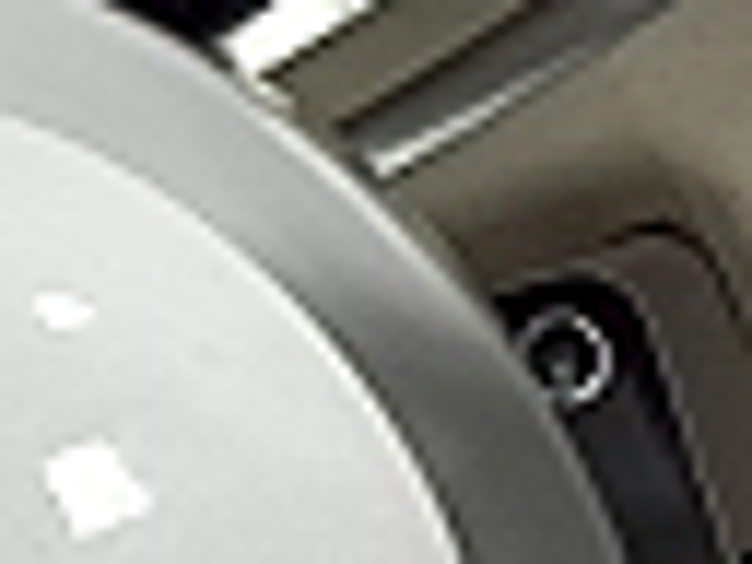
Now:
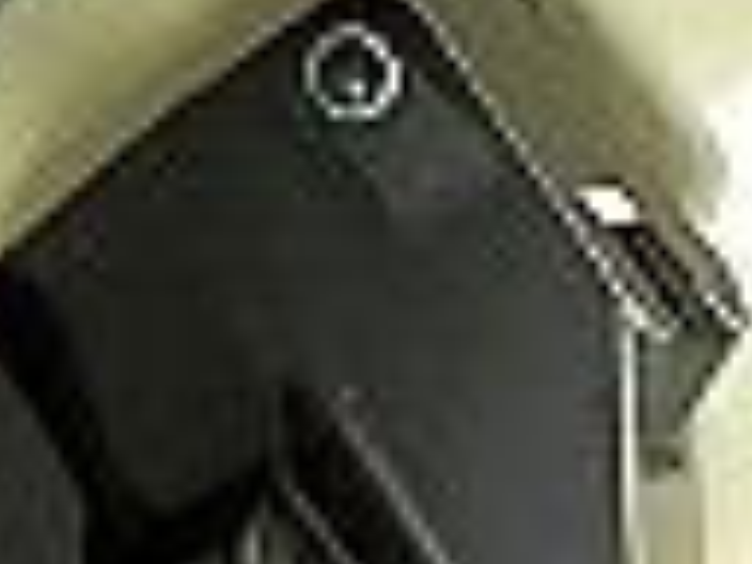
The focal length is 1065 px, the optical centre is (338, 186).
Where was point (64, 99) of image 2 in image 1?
hidden
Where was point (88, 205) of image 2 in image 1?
hidden
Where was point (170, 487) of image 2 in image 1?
out of view
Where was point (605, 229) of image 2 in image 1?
out of view
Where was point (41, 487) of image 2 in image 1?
out of view
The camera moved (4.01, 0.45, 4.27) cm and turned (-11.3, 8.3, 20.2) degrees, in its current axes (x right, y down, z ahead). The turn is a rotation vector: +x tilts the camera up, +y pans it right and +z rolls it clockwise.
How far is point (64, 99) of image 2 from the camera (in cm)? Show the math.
Same point in image 1: hidden, so can't triangulate
Estimated depth ~ 102.1 cm
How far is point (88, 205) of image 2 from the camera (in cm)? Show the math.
Same point in image 1: hidden, so can't triangulate
Estimated depth ~ 77.4 cm
